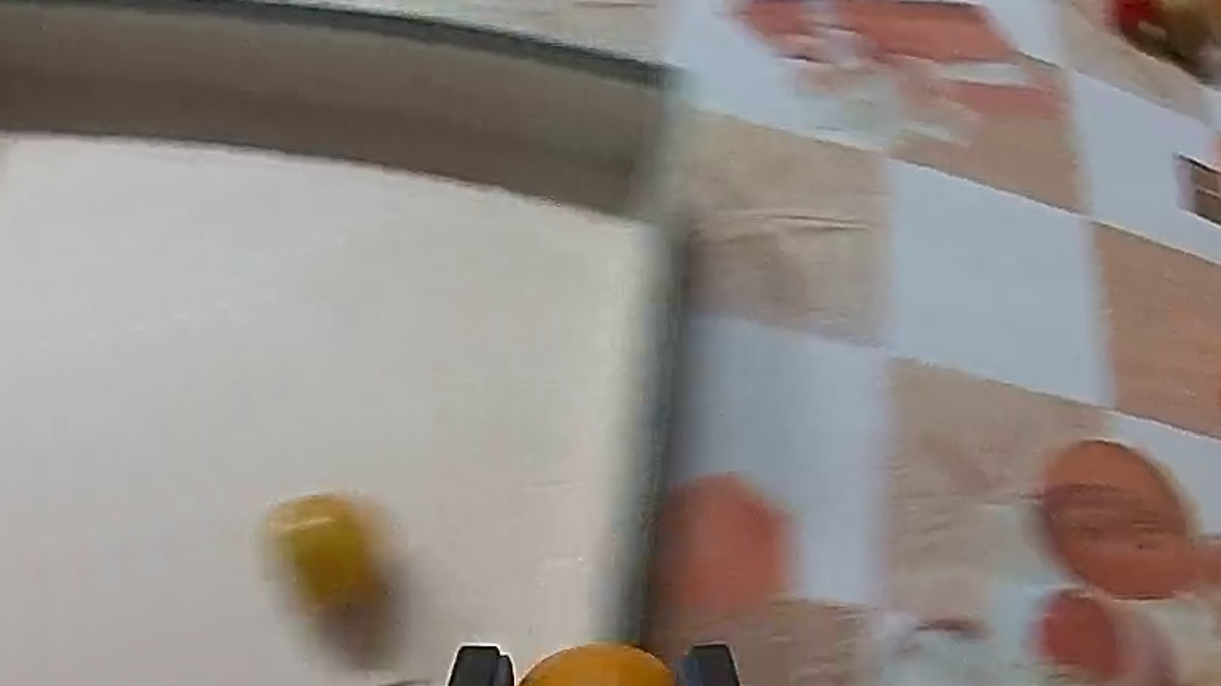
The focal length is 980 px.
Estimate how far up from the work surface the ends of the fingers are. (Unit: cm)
6.1 cm
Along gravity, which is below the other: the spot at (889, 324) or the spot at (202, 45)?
the spot at (889, 324)
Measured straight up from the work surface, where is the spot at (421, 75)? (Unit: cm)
2.0 cm
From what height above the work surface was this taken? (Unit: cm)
19.3 cm
